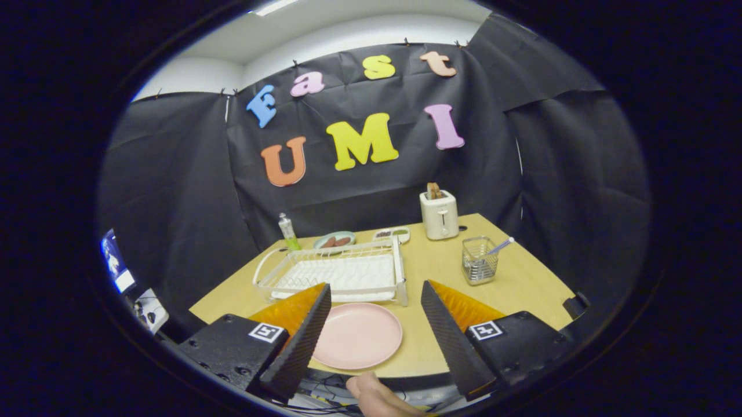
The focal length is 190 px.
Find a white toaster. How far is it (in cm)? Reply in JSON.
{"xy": [439, 209], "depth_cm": 61.5}
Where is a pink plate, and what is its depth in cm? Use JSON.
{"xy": [359, 342], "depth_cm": 25.7}
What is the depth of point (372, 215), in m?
0.958
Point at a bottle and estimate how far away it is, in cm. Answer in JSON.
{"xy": [287, 229], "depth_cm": 73.9}
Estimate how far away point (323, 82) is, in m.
0.781
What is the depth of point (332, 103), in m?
0.822
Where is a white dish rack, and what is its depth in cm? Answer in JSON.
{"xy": [362, 271], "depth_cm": 53.0}
